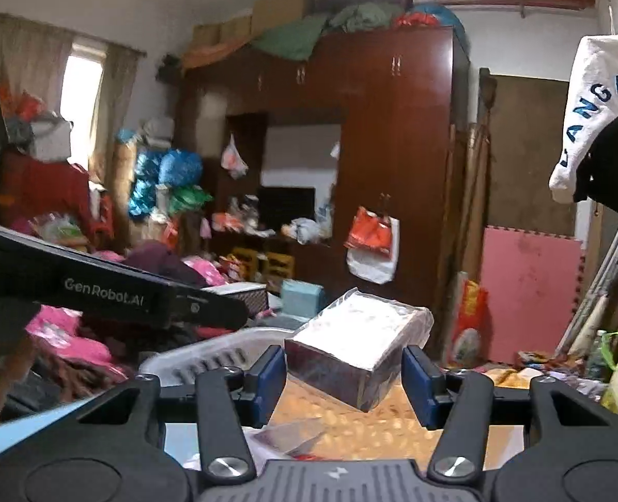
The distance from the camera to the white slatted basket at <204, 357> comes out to 1.1 ft.
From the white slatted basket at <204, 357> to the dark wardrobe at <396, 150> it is 7.6 ft.
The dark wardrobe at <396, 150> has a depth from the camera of 8.0 ft.
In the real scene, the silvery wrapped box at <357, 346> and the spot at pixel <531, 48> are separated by 10.4 ft, point to point.
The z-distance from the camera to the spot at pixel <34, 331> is 3.5 ft.
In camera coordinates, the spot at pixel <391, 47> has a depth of 7.8 ft.
